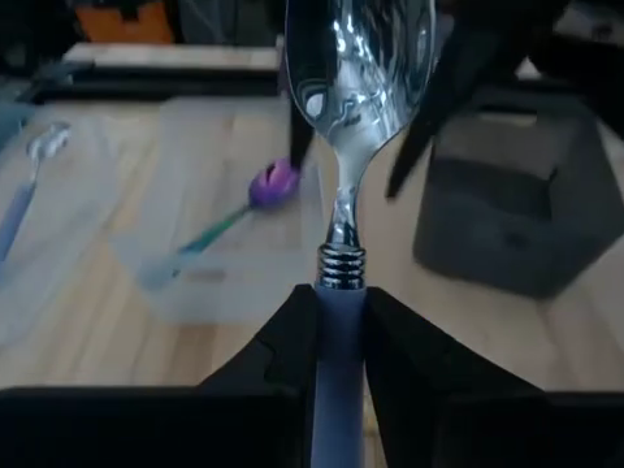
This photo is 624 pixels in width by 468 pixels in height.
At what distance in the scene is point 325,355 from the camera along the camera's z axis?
96 millimetres

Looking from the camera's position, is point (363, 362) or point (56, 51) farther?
point (56, 51)

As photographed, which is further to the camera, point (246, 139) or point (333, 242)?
point (246, 139)

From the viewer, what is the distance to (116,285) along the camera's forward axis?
332 millimetres

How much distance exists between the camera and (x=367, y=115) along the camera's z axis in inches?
4.00

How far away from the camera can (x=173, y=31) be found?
2.485 m

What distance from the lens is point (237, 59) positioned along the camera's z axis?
0.640 m

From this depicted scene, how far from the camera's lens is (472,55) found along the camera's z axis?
0.455 feet

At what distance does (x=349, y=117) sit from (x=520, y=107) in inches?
15.74

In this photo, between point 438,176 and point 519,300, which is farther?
point 438,176

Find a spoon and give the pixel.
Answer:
(352, 77)

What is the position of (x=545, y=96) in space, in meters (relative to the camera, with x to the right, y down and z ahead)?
(0.233, -0.137, 0.420)

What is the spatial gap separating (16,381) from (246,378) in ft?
0.958

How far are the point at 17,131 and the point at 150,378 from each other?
14.85 inches

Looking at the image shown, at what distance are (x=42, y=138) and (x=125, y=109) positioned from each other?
168mm

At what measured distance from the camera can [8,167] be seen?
43.6cm

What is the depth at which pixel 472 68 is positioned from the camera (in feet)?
0.456

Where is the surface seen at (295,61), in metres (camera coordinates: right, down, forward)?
(-0.004, -0.042, 0.102)
